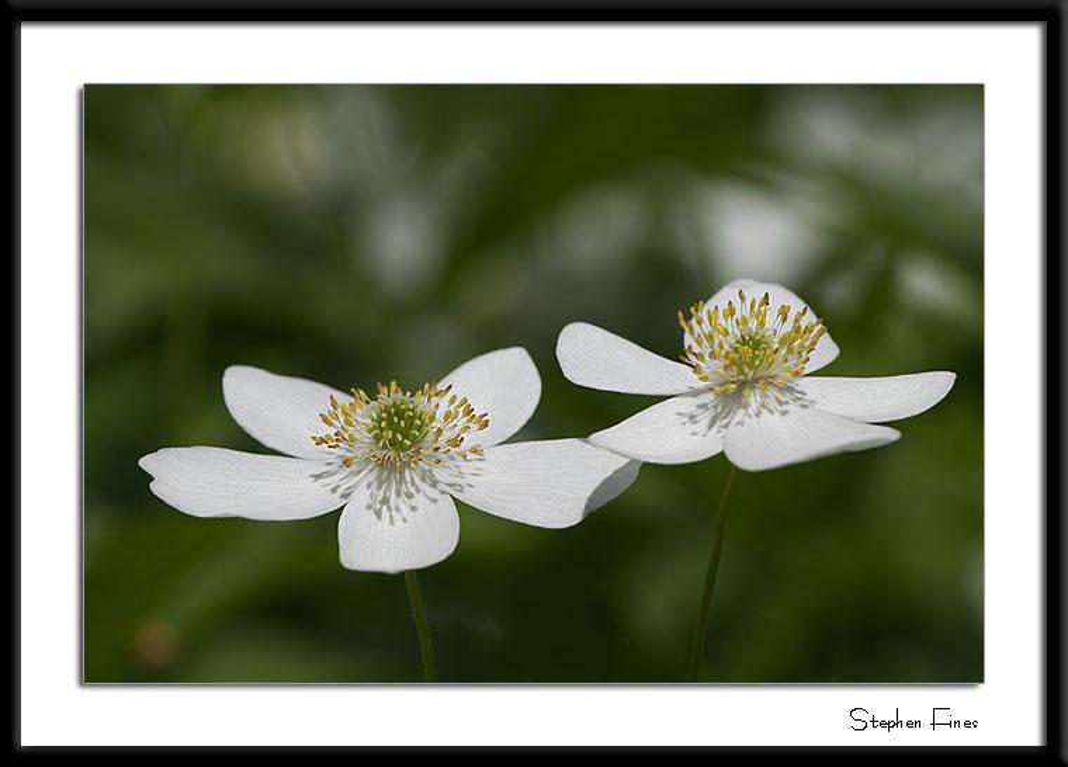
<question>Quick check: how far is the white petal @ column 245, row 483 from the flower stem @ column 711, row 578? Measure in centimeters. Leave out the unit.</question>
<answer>4.4</answer>
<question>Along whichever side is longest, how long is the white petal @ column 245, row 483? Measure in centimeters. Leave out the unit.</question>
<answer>1.9</answer>
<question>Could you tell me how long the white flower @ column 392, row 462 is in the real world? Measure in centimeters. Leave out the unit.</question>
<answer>4.5</answer>
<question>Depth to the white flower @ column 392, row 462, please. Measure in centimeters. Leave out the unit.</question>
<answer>19.4</answer>
